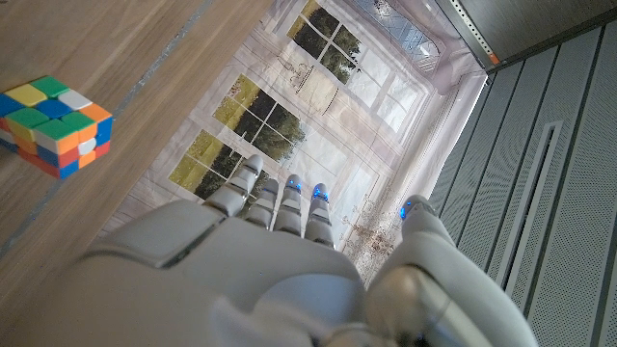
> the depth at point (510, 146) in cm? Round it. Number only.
149
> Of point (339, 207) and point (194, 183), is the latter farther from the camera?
No.
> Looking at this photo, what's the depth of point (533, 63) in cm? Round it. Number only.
170
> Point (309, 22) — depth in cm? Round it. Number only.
71
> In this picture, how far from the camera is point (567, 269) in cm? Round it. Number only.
103
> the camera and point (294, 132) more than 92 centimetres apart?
No.
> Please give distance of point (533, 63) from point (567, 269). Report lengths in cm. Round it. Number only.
152
